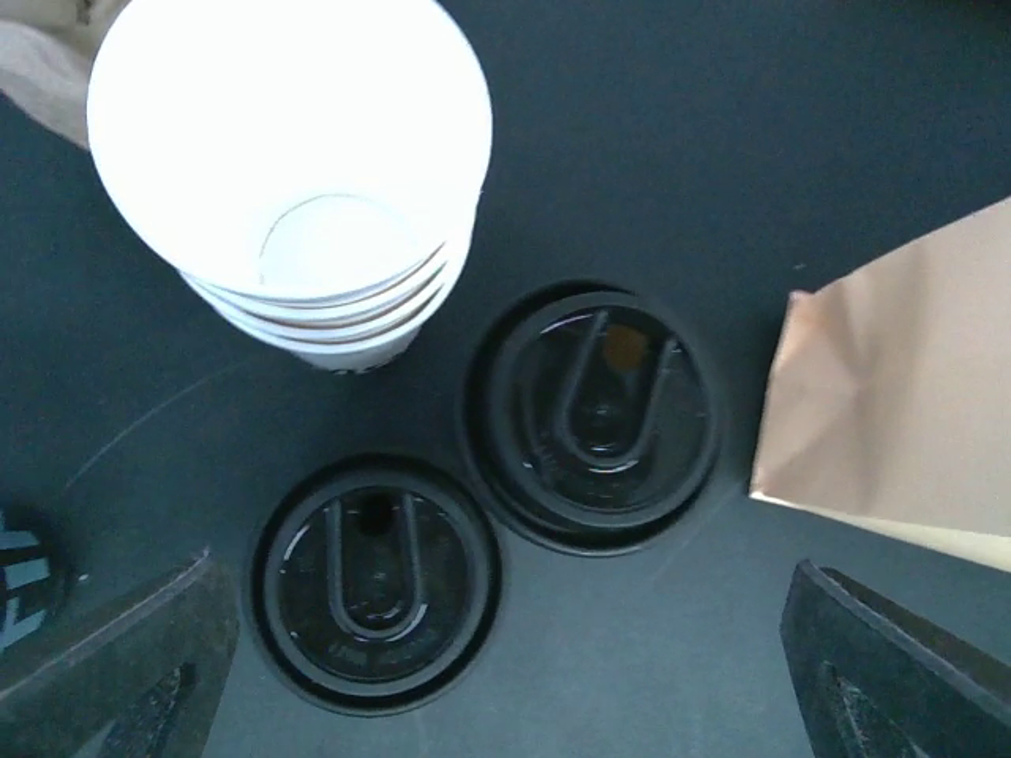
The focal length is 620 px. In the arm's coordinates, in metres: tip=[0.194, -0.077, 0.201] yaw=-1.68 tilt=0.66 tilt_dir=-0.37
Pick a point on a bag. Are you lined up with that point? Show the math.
Bag: at (886, 435)
Going straight down, the gripper lands at: (446, 546)
Error right in the image ≈ 0.165 m
Error up in the image ≈ 0.040 m
Image right, in the arm's axes = (cos(yaw), sin(yaw)) = (cos(-1.68), sin(-1.68)) = (-0.109, -0.994)
Image up, in the arm's axes = (-sin(yaw), cos(yaw)) = (0.994, -0.109)
Move = error right × image right + error up × image up = 0.165 × (-0.109, -0.994) + 0.040 × (0.994, -0.109) = (0.022, -0.168) m
Goal = tip + move = (0.194, -0.077) + (0.022, -0.168) = (0.216, -0.245) m
Length of the move = √(0.022² + (-0.168)²) = 0.169 m
Lined up (within 0.02 m)? 0.169 ≥ 0.02, so no
